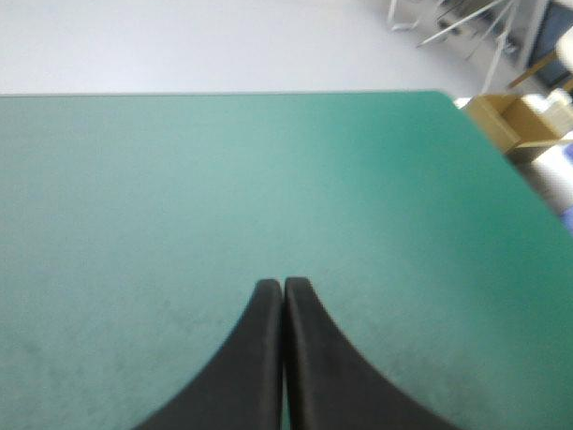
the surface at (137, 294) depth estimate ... 15.8 in
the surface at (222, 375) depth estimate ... 3.0 in
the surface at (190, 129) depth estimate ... 22.2 in
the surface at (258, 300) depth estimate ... 4.1 in
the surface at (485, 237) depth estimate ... 25.0 in
